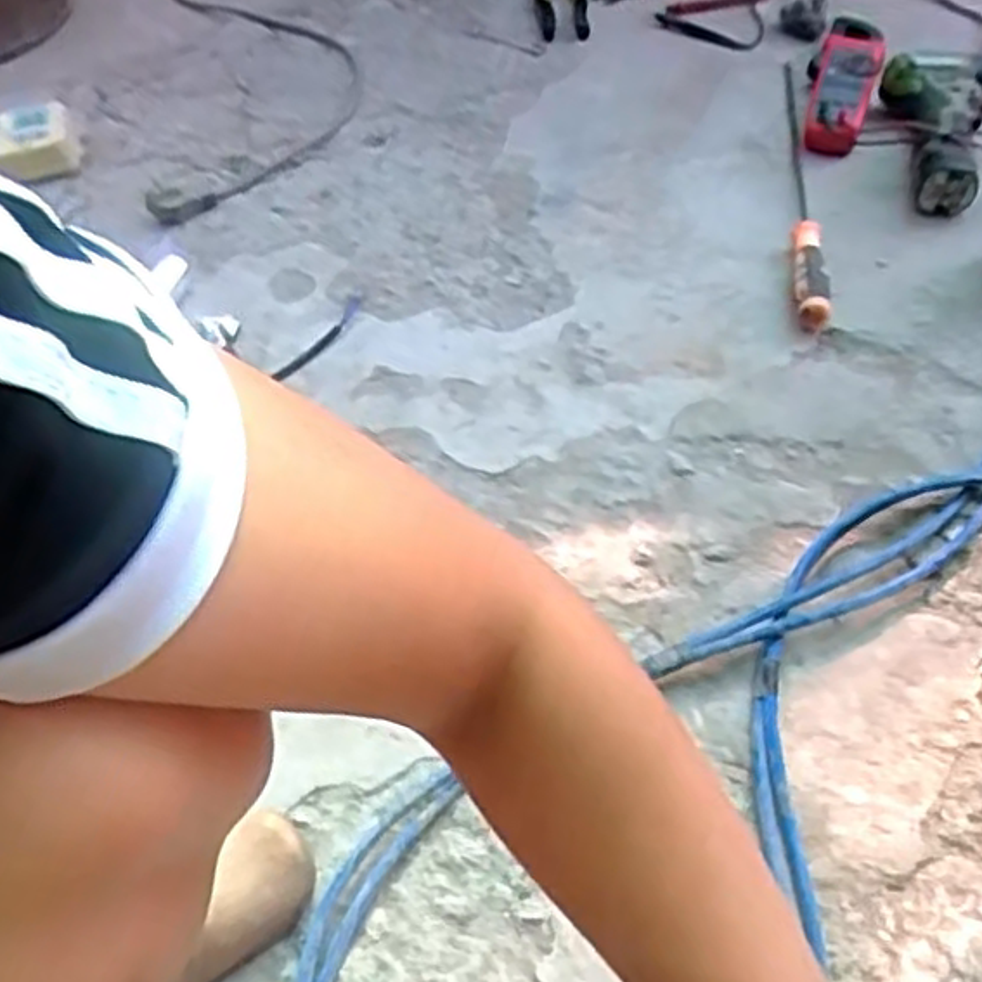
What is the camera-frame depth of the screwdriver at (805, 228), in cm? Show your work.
Edge pixels: (792, 65), (804, 331)
Real size parallel to the image plane: about 24.0 cm
Size in pixels = sqrt((804 - 792)^2 + (331 - 65)^2) = 266 px
Focal length: about 1010 px
Depth = focal length * real size / size in pixels = 1010 * 24.0 / 266 = 91.1 cm
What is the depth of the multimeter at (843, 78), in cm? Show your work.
Edge pixels: (861, 19), (822, 156)
Real size parallel to the image plane: about 13.9 cm
Size in pixels = sqrt((861 - 822)^2 + (156 - 19)^2) = 142 px
Depth = focal length * real size / size in pixels = 1010 * 13.9 / 142 = 98.9 cm
